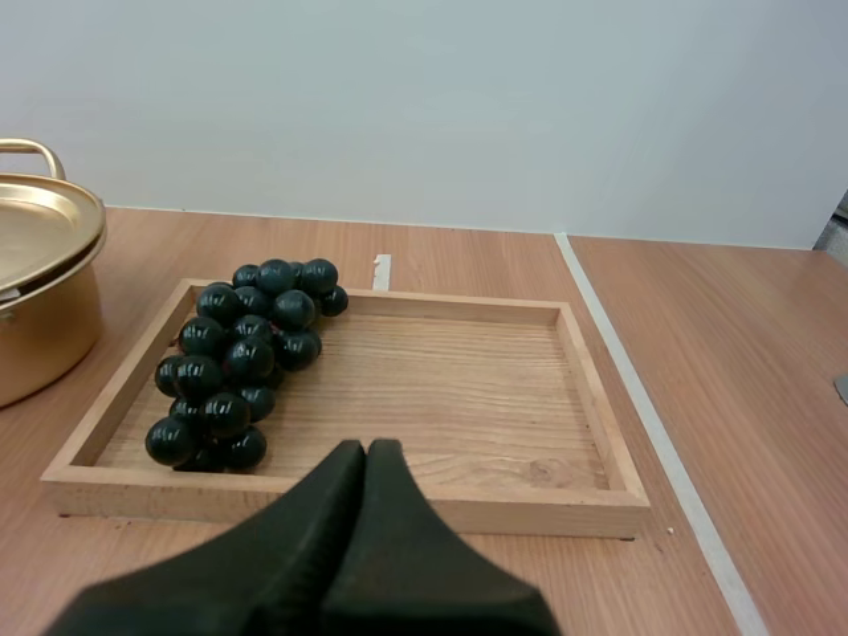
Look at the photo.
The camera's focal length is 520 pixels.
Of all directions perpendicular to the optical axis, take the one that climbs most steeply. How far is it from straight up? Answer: about 36 deg
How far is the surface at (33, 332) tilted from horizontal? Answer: about 75 deg
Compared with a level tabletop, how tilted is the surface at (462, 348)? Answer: about 1 deg
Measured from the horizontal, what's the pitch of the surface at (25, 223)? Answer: about 5 deg
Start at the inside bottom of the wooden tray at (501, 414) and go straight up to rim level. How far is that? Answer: about 15 mm
